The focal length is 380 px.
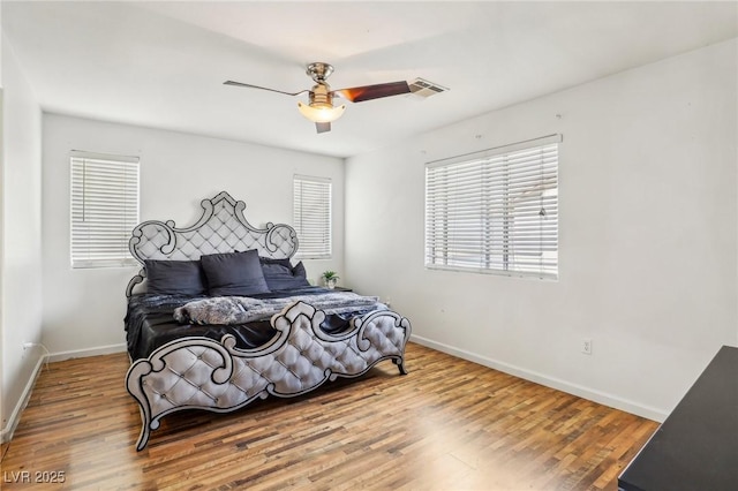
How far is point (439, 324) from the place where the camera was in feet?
14.5

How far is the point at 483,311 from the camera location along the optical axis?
3912mm

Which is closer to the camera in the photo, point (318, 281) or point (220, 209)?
point (220, 209)

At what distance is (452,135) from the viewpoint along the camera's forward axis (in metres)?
4.22

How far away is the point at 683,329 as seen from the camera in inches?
102

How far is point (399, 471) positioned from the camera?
2.12 m

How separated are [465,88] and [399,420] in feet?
8.87

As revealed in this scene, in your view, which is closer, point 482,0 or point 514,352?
point 482,0

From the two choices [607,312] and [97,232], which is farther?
[97,232]

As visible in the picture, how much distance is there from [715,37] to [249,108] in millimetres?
3625

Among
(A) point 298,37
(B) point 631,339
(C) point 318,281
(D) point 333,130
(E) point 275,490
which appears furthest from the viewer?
(C) point 318,281

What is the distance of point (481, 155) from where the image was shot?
12.8 ft

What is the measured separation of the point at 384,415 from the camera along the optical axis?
2797 mm

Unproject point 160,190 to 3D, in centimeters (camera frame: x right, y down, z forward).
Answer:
(-246, -65, 445)

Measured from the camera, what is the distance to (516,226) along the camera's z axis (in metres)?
3.60

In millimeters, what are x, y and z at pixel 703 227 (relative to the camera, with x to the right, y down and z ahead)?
(2229, -119, 2508)

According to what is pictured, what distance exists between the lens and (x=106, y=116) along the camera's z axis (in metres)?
3.97

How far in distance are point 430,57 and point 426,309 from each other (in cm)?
289

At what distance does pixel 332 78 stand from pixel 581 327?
2876mm

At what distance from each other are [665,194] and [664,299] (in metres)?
0.75

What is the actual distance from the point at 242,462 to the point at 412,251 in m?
3.11

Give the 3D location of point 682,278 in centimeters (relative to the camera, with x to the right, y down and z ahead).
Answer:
(216, 23, 261)

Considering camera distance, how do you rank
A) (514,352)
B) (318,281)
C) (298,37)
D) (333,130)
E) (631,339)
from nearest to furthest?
(298,37), (631,339), (514,352), (333,130), (318,281)
